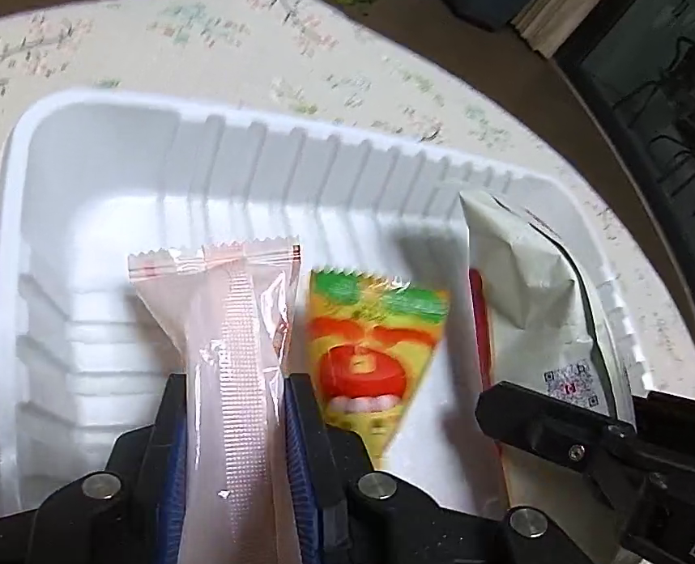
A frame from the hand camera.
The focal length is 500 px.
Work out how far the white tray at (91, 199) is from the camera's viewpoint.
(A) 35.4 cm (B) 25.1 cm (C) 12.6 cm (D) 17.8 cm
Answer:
(D)
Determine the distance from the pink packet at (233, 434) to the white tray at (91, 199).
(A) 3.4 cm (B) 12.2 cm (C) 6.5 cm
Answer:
(B)
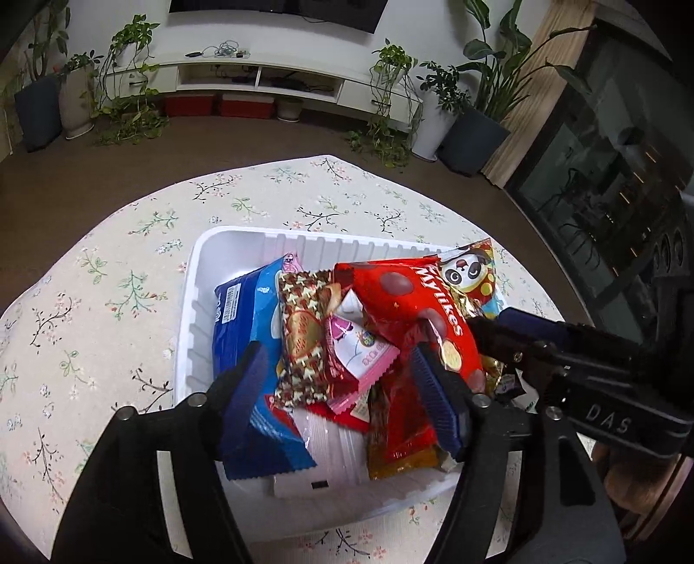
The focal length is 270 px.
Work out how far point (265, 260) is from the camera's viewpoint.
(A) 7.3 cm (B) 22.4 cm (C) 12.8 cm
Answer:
(B)
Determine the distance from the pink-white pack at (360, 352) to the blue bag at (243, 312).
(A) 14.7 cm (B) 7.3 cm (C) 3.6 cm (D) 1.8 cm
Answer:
(B)
